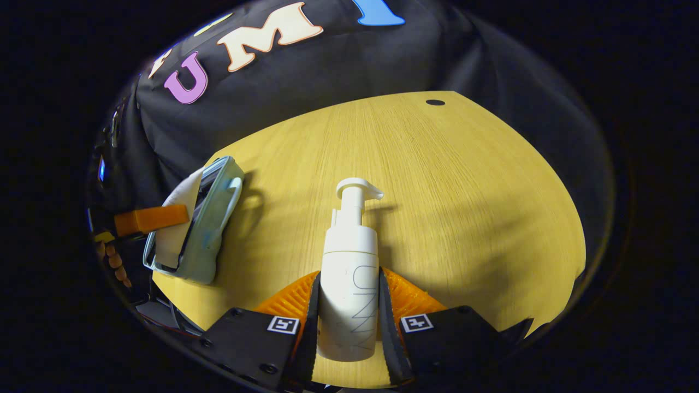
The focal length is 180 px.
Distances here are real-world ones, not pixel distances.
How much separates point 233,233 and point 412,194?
33.7 cm

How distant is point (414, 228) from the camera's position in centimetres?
20.4

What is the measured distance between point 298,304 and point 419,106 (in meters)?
0.559

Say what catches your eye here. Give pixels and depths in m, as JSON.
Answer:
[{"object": "pump bottle", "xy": [349, 273], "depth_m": 0.117}]

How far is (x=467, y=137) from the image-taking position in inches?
10.90

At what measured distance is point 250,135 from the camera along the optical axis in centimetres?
68.9

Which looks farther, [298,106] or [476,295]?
[298,106]

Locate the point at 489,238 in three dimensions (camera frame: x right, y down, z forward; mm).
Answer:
(169, 51, 159)

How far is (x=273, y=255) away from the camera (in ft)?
0.771

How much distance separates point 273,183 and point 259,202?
6.1 cm

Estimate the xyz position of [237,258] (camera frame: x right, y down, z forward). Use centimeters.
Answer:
(-19.7, 11.5, 24.8)

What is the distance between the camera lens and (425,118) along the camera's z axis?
363mm

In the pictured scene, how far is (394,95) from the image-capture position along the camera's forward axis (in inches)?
20.98

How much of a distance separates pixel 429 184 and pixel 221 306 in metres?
0.415

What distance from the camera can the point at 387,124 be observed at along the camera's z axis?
38.6 centimetres

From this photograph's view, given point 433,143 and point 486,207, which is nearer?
point 486,207

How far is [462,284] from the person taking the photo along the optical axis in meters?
0.140
